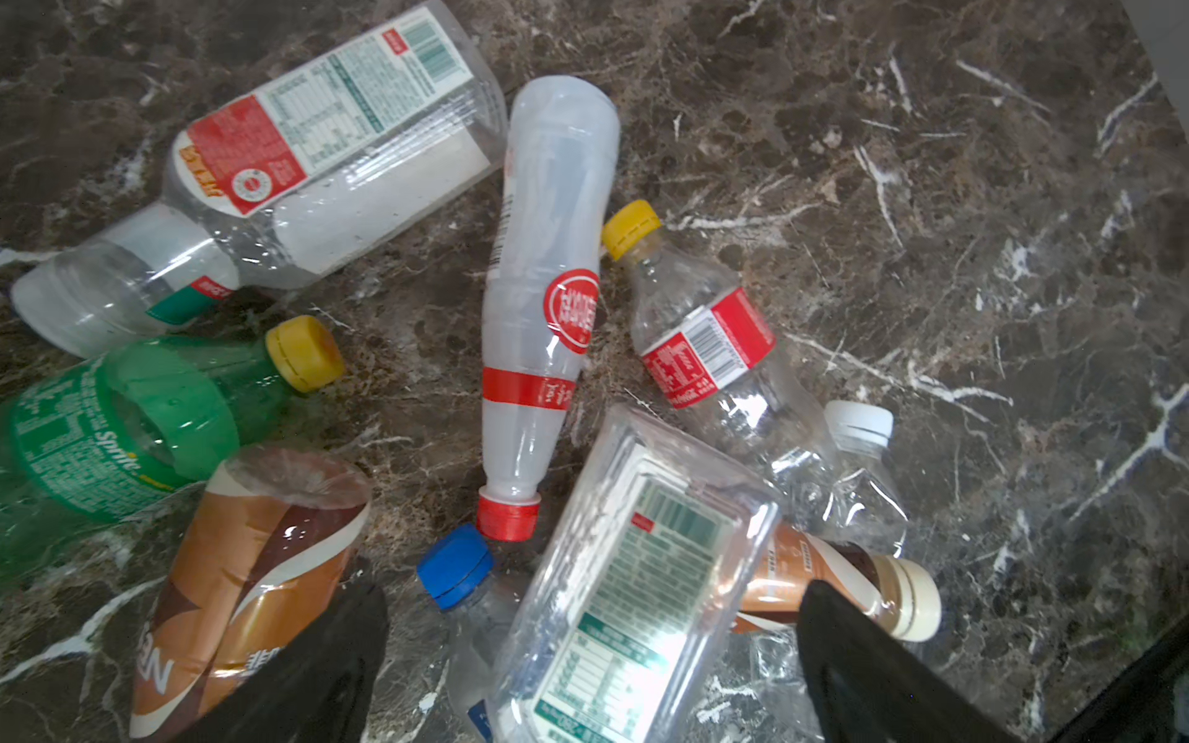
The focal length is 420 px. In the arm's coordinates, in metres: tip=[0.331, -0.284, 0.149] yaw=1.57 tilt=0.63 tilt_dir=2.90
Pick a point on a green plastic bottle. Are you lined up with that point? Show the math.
Green plastic bottle: at (115, 423)
Where the gripper would land if it went straight down: (577, 576)
Gap right in the image ≈ -0.159 m
Gap up in the image ≈ 0.041 m
Image right, in the arm's axes = (cos(yaw), sin(yaw)) = (cos(1.57), sin(1.57)) = (0.001, 1.000)
Image up, in the arm's axes = (-sin(yaw), cos(yaw)) = (-1.000, 0.001)
Move = gap right · image right + gap up · image up = -0.159 · (0.001, 1.000) + 0.041 · (-1.000, 0.001) = (-0.041, -0.159) m
Goal = tip + move = (0.331, -0.284) + (-0.041, -0.159) = (0.290, -0.443) m
Distance to move = √((-0.041)² + (-0.159)²) = 0.164 m
Lined up (within 0.02 m)? 0.164 ≥ 0.02, so no
